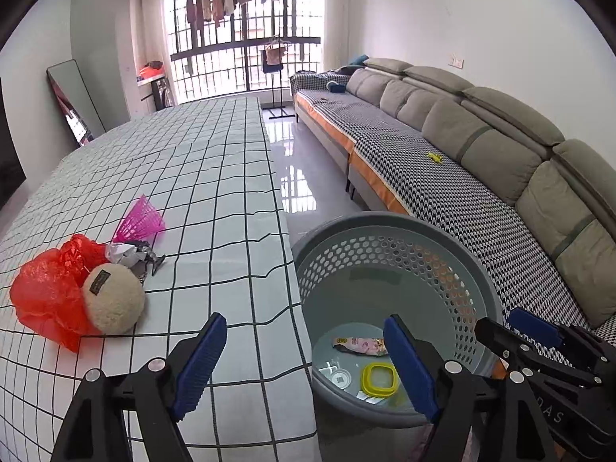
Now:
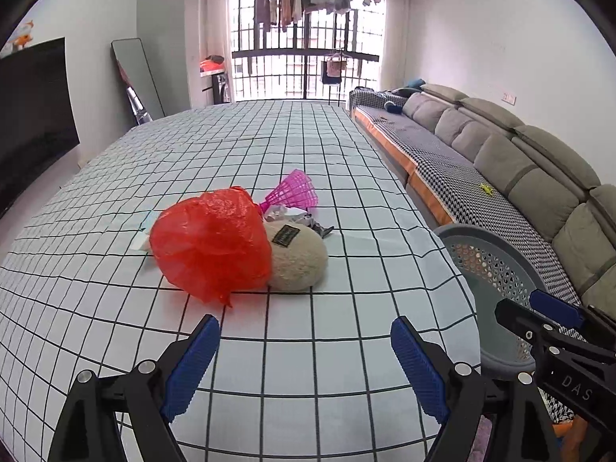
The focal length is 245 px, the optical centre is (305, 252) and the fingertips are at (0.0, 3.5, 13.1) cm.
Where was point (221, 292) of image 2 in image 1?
[66, 340]
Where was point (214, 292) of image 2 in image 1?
[64, 340]
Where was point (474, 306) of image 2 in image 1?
[308, 353]
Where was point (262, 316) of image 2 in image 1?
[99, 358]
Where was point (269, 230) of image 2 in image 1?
[89, 278]
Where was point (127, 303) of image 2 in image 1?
[32, 349]
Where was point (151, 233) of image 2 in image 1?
[12, 296]
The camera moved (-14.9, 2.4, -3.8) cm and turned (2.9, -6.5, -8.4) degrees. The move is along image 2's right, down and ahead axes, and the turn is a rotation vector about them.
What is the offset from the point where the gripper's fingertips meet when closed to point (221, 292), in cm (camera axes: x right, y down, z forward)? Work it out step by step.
Match in image 1: (66, 340)
Lens distortion: too large to triangulate
Depth by eye ~ 19.7 cm
Right of the camera ~ -7.2 cm
Down from the camera ~ 3.4 cm
From the fingertips = (right, down, depth) - fingertips = (-7.2, 3.4, 19.7) - (0.0, 3.5, 13.1) = (-7.2, -0.1, 6.6) cm
If I closed now, would that point be between the fingertips? no
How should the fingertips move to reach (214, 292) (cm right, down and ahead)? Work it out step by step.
Match in image 1: (64, 340)
Lens distortion: too large to triangulate
Depth by eye ~ 19.6 cm
Right of the camera ~ -7.7 cm
Down from the camera ~ 3.4 cm
From the fingertips = (right, down, depth) - fingertips = (-7.7, 3.4, 19.6) - (0.0, 3.5, 13.1) = (-7.7, -0.1, 6.5) cm
If I closed now, would that point be between the fingertips? no
